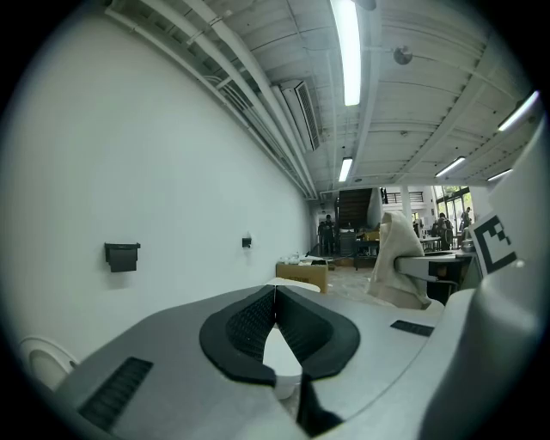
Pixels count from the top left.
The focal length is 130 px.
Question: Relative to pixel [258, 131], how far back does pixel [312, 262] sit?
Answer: Roughly 0.48 m.

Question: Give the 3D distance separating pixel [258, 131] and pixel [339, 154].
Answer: Roughly 2.02 m.

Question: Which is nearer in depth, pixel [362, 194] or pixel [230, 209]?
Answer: Pixel [230, 209].

